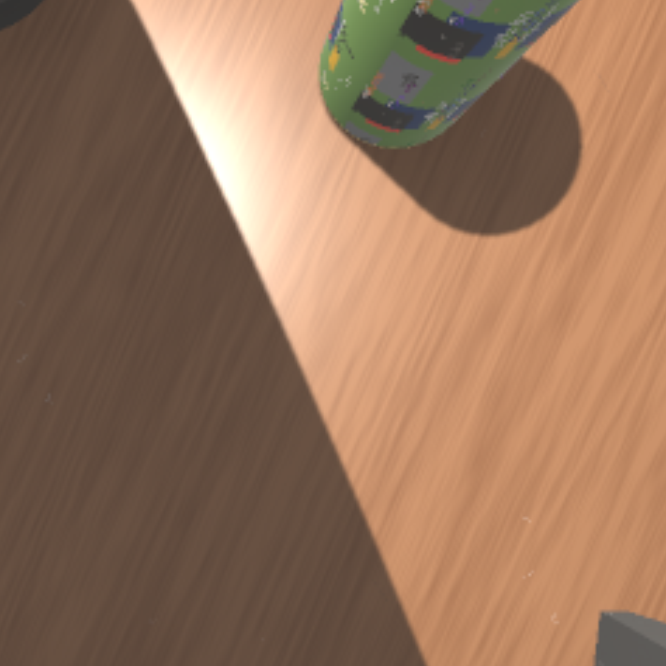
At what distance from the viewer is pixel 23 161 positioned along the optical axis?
0.281m

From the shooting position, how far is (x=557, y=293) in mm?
313

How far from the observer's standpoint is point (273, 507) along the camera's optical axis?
28.9 cm

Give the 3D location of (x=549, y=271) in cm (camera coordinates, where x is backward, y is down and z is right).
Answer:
(-31.3, -2.1, 7.2)

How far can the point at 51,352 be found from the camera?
27.8 centimetres

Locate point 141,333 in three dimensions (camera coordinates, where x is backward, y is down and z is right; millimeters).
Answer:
(-284, 0, -68)

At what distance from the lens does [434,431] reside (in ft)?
0.988

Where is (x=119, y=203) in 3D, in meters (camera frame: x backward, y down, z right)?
(-0.286, -0.046, -0.076)

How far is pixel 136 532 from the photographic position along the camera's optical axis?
0.279 meters

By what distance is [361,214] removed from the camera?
30.2cm

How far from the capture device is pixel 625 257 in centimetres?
31.8

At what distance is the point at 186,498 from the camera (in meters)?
0.283
